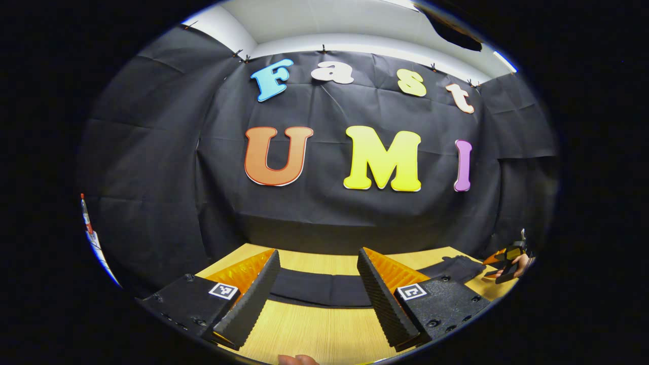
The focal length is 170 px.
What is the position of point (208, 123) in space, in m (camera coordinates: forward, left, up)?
(0.637, 0.595, 0.366)

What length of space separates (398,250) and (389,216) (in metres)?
0.209

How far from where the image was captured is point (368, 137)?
2.095 feet

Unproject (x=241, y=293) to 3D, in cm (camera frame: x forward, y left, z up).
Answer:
(6.3, 4.6, -7.0)

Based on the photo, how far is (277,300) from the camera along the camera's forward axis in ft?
1.018

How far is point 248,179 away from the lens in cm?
64.3

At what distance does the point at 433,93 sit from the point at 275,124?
910 mm

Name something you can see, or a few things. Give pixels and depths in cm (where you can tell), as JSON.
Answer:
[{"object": "jeans", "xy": [324, 288], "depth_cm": 39.1}, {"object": "light wooden table", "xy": [314, 329]}, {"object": "pale ceiling", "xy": [324, 20]}]

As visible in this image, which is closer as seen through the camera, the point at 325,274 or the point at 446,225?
the point at 325,274

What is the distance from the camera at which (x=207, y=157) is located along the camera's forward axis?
0.633 metres

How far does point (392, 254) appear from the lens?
0.639 meters

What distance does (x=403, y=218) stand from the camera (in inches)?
24.25

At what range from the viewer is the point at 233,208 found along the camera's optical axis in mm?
638

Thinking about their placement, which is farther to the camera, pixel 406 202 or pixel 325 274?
pixel 406 202

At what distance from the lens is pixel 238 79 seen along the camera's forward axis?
0.665m

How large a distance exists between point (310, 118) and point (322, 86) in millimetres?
217

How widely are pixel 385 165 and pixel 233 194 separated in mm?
669
